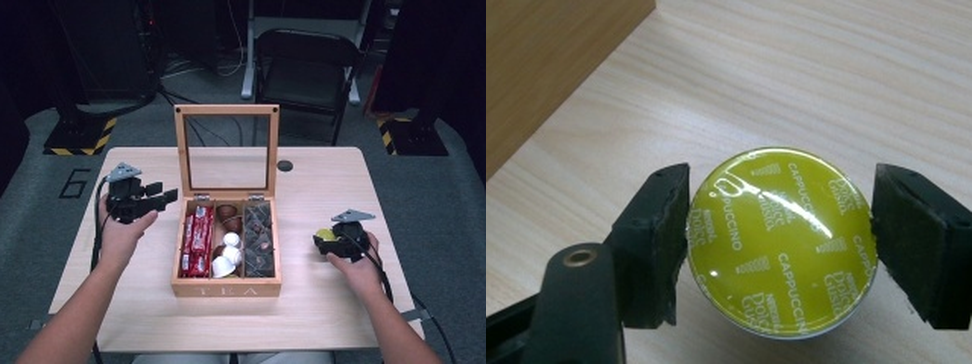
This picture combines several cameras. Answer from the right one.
Estimate the yellow-green capsule near (x=781, y=240)'s real width, not how big it looks in the image. Tell me briefly.
In reality, the yellow-green capsule near (x=781, y=240) is 0.04 m wide.
Guess how far the table near (x=936, y=67) is from the lens. Use a full sentence.
The z-distance from the camera to the table near (x=936, y=67) is 0.18 m.
Which one is more distant from the lens: the yellow-green capsule near (x=781, y=240) or the wooden tea box near (x=500, y=73)? Use a full sentence.
Between the wooden tea box near (x=500, y=73) and the yellow-green capsule near (x=781, y=240), the one that lies farther from the camera is the wooden tea box.
